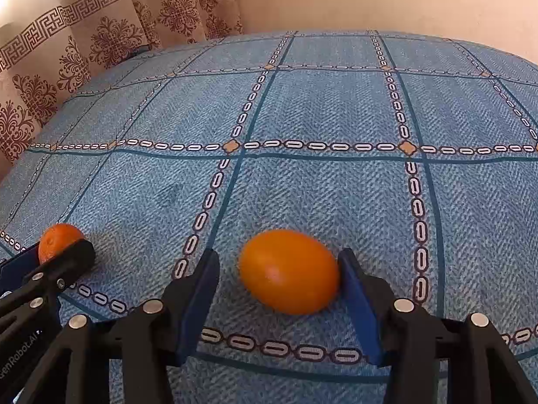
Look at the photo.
I'm curious how wide the orange fruit @ (287, 268) is.
=> About 4.4 centimetres.
What's the distance to the orange fruit @ (287, 268) from the camera position?
=> About 10.0 centimetres.
